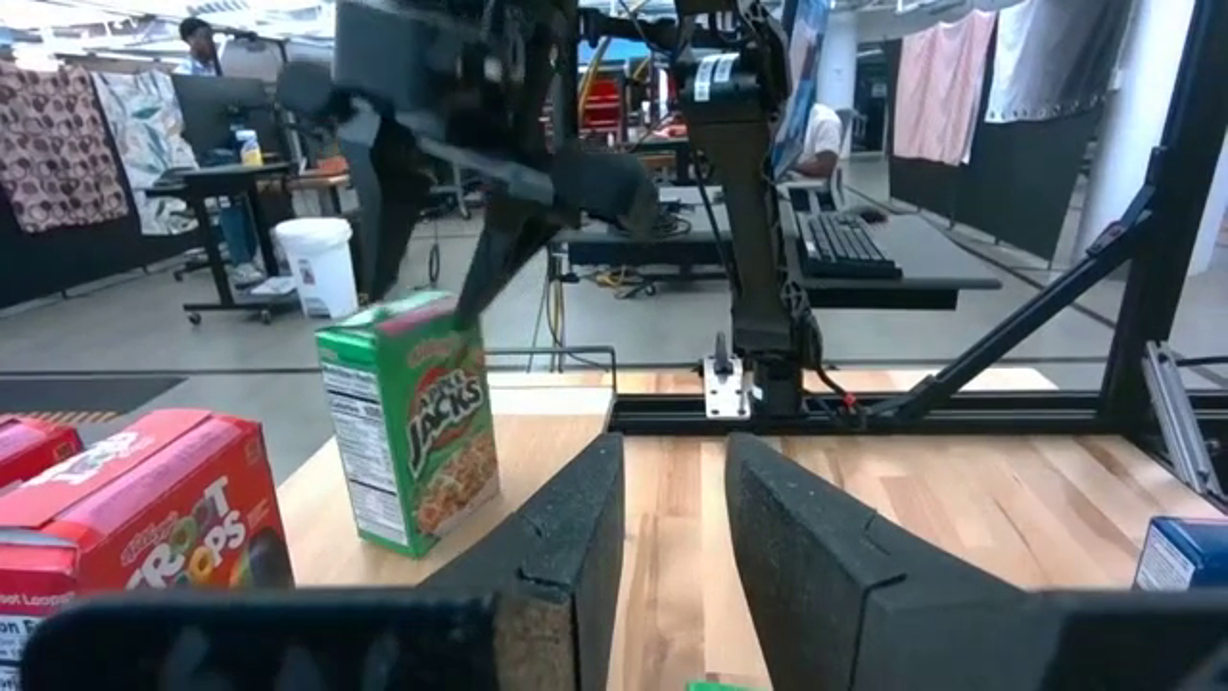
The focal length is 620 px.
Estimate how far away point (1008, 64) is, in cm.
395.8
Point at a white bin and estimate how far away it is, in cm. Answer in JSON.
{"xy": [313, 238], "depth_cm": 374.6}
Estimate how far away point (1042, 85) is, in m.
3.76
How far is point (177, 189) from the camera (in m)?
3.71
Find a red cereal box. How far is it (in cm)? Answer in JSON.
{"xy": [41, 442], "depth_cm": 19.9}
